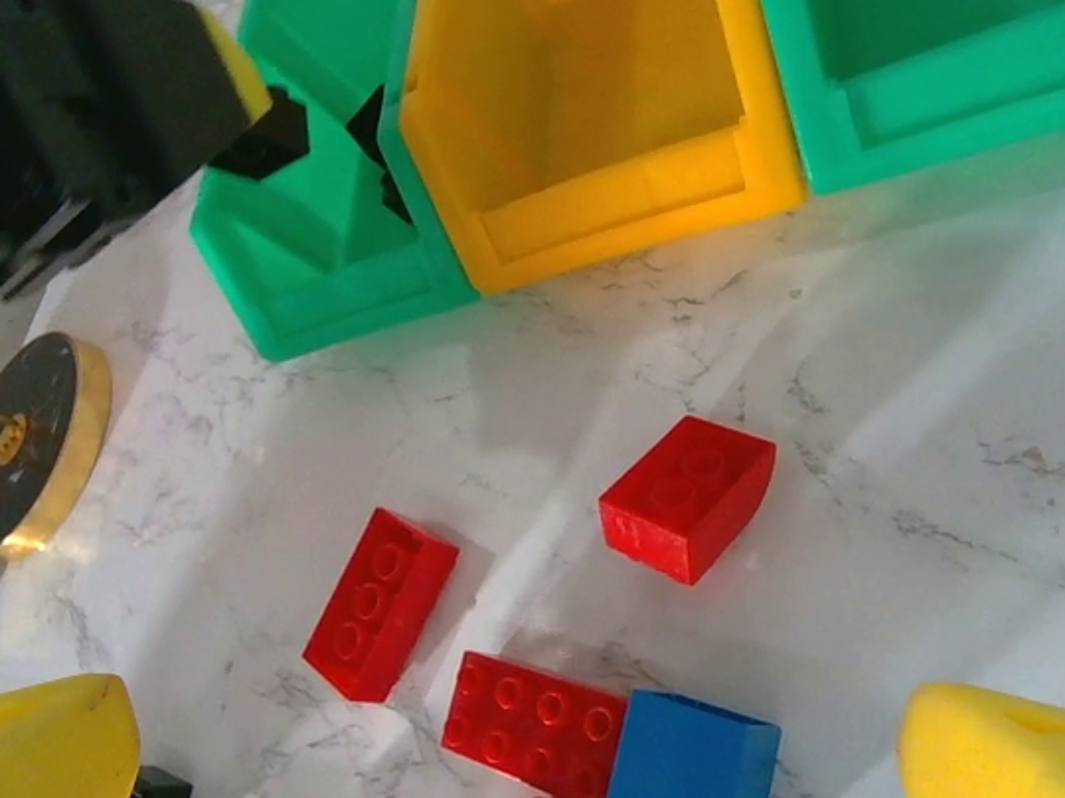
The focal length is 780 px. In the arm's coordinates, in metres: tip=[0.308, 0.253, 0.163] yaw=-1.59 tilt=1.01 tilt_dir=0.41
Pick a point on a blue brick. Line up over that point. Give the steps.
Blue brick: pixel (688, 787)
Spot straight below the gripper: (831, 761)
Offset right in the image ≈ -0.027 m
Offset up in the image ≈ -0.007 m
Image right, in the arm's axes = (cos(yaw), sin(yaw)) = (cos(-1.59), sin(-1.59)) = (-0.019, -1.000)
Image up, in the arm's axes = (-sin(yaw), cos(yaw)) = (1.000, -0.019)
Move = offset right × image right + offset up × image up = -0.027 × (-0.019, -1.000) + (-0.007) × (1.000, -0.019) = (-0.006, 0.027) m
Target = tip + move = (0.308, 0.253) + (-0.006, 0.027) = (0.302, 0.280) m
Distance to move = √((-0.006)² + 0.027²) = 0.028 m
Lined up to begin with (within 0.02 m)? 0.028 ≥ 0.02, so no
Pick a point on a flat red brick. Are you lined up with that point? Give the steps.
Flat red brick: pixel (534, 708)
Spot straight below the gripper: (831, 761)
Offset right in the image ≈ -0.078 m
Offset up in the image ≈ 0.015 m
Image right, in the arm's axes = (cos(yaw), sin(yaw)) = (cos(-1.59), sin(-1.59)) = (-0.019, -1.000)
Image up, in the arm's axes = (-sin(yaw), cos(yaw)) = (1.000, -0.019)
Move = offset right × image right + offset up × image up = -0.078 × (-0.019, -1.000) + 0.015 × (1.000, -0.019) = (0.016, 0.078) m
Target = tip + move = (0.308, 0.253) + (0.016, 0.078) = (0.324, 0.331) m
Distance to move = √(0.016² + 0.078²) = 0.080 m
Lined up (within 0.02 m)? 0.080 ≥ 0.02, so no
